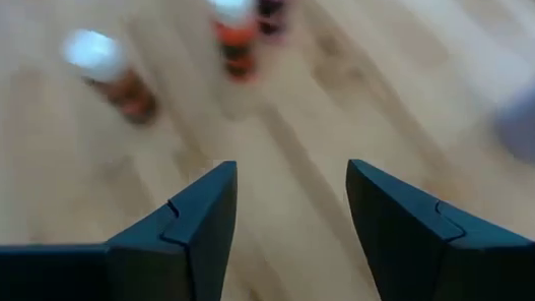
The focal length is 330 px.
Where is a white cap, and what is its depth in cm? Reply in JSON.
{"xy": [92, 52], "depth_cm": 20.6}
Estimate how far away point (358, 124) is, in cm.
29.3
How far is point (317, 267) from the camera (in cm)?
25.1
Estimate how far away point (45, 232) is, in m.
0.26
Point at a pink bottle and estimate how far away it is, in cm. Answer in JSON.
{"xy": [273, 5], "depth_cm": 27.4}
